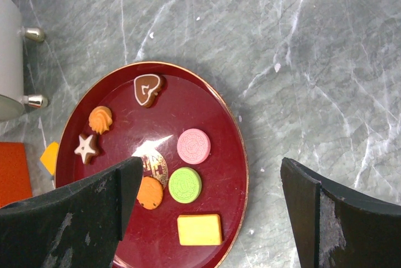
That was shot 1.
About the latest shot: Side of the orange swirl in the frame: left.
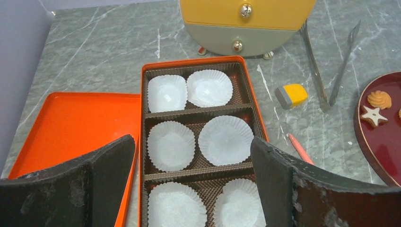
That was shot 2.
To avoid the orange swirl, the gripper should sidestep left.
